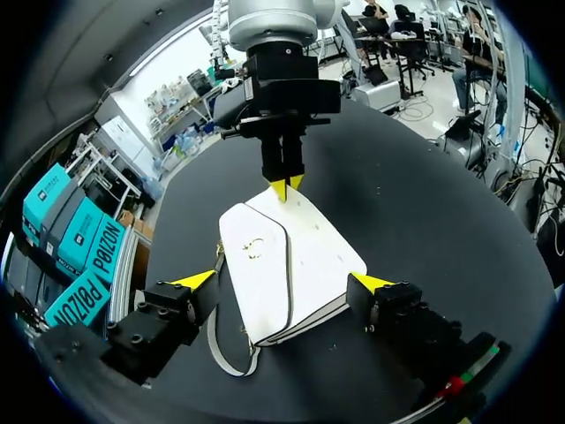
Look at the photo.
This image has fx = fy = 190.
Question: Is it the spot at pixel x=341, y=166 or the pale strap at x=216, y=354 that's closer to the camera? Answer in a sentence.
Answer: Checking the spot at pixel x=341, y=166 against the pale strap at x=216, y=354, the one with less depth is the pale strap at x=216, y=354.

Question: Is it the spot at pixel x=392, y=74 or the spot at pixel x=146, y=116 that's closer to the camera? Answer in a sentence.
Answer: Checking the spot at pixel x=392, y=74 against the spot at pixel x=146, y=116, the one with less depth is the spot at pixel x=392, y=74.

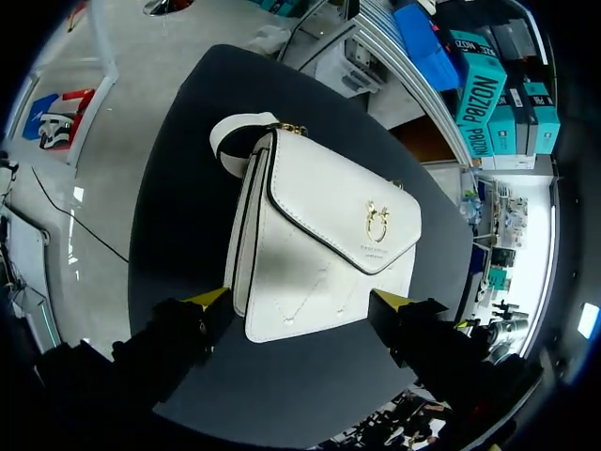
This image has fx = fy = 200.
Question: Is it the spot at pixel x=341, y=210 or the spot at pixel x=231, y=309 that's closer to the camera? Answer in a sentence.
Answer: Checking the spot at pixel x=341, y=210 against the spot at pixel x=231, y=309, the one with less depth is the spot at pixel x=231, y=309.

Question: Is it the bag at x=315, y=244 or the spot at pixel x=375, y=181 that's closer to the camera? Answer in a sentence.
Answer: Checking the bag at x=315, y=244 against the spot at pixel x=375, y=181, the one with less depth is the bag at x=315, y=244.

